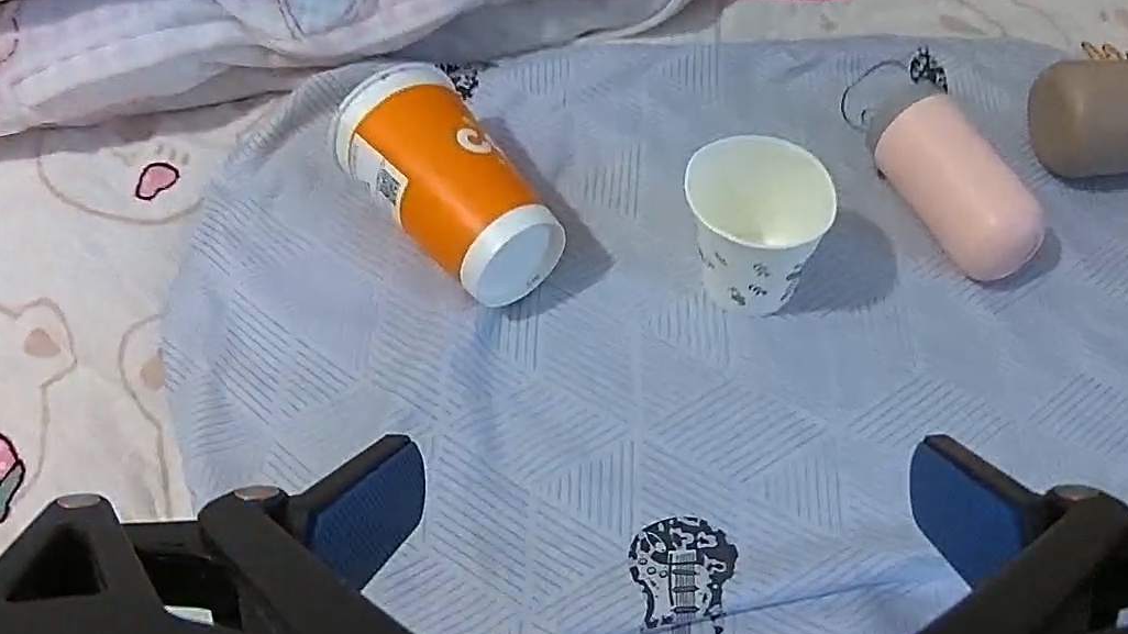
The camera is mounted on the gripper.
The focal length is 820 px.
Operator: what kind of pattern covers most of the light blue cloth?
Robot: triangles filled with thin lines
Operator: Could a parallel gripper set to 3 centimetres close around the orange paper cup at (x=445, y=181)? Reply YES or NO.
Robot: NO
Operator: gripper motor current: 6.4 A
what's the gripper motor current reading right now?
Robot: the gripper motor current is 6.4 A.
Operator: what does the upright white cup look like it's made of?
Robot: it looks like it's made of paper.
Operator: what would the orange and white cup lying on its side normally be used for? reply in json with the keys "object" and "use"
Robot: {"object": "orange and white cup", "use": "holding drinks"}
